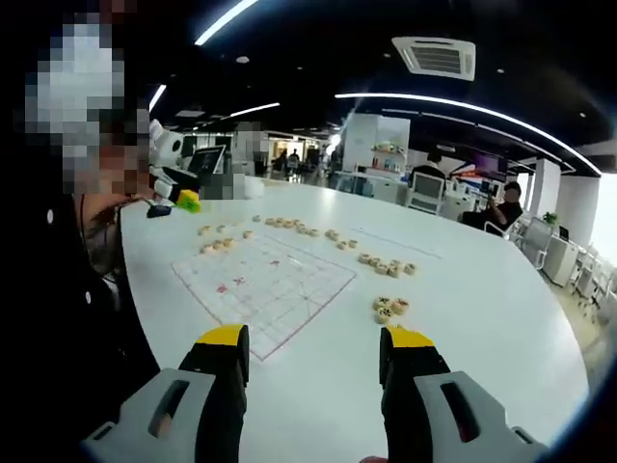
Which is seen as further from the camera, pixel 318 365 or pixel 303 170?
pixel 303 170

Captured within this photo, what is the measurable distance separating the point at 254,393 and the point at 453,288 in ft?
1.277

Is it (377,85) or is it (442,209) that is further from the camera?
(377,85)

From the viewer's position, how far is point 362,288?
329 mm

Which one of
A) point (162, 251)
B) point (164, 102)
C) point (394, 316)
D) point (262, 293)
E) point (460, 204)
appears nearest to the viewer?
point (394, 316)

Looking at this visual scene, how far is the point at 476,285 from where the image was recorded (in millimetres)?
336

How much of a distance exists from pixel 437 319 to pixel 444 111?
17.177ft

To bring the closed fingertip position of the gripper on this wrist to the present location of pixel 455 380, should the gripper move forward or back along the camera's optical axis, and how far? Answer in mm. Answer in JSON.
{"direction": "back", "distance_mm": 82}

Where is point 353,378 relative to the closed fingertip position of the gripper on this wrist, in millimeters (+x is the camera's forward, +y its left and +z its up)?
(43, -29, -97)

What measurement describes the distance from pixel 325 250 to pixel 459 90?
3.867 meters

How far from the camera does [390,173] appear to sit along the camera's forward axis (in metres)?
3.705

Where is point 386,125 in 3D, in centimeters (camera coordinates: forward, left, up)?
(376.4, -153.3, 229.9)

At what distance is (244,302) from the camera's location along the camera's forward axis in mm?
270

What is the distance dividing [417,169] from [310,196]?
2.110 m

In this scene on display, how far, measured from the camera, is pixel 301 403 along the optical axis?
0.457 ft

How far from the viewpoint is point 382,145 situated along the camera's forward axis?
3735 mm

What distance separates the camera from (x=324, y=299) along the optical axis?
0.973ft

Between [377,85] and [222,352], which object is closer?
[222,352]

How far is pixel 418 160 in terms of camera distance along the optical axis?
4713 mm

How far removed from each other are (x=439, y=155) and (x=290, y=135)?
3.992 meters

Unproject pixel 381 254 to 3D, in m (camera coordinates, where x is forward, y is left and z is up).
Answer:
(0.466, -0.158, -0.052)

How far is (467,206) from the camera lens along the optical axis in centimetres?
233.8

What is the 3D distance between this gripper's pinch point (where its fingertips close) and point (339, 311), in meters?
0.158

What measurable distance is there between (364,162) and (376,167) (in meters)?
0.792

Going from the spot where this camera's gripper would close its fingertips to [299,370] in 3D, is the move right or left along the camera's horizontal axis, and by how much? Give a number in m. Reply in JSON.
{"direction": "left", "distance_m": 0.028}

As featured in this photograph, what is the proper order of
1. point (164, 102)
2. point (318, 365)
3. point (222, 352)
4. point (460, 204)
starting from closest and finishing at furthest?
point (222, 352) → point (318, 365) → point (460, 204) → point (164, 102)

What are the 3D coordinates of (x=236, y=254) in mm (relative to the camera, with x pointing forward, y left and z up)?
(400, 163, -45)
